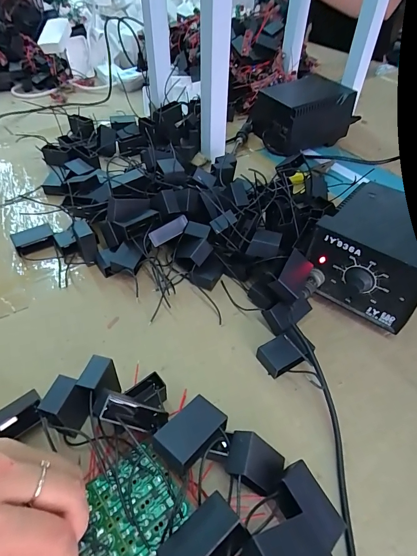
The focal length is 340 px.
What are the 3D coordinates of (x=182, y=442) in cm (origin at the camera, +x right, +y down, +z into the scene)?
(-1.7, 11.0, 22.8)

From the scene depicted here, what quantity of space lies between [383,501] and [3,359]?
0.345 m

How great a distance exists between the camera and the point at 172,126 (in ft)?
1.904

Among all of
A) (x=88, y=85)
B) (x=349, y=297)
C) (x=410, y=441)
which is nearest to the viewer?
(x=410, y=441)

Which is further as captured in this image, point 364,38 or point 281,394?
point 364,38

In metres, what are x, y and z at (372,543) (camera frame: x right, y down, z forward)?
(0.114, 0.185, 0.236)

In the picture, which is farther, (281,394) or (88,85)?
(88,85)

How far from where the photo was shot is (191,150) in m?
0.576

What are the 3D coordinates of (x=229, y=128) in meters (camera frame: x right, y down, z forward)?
(0.043, -0.301, 0.685)

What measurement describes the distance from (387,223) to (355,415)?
18.3cm

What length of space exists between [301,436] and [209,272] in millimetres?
186

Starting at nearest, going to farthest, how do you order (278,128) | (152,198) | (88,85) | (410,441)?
(410,441) → (152,198) → (278,128) → (88,85)

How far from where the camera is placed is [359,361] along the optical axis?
1.098 ft

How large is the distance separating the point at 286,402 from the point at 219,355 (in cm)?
7.5

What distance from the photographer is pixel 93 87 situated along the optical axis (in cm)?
82.4

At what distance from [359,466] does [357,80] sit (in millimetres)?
661

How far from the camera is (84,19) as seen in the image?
91.4cm

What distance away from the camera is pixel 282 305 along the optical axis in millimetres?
337

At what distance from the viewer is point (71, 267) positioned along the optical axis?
40.8cm

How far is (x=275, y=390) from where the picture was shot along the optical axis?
310 mm

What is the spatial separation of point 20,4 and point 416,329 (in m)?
1.130

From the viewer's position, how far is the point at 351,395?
310mm

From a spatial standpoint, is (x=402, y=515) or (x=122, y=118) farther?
(x=122, y=118)
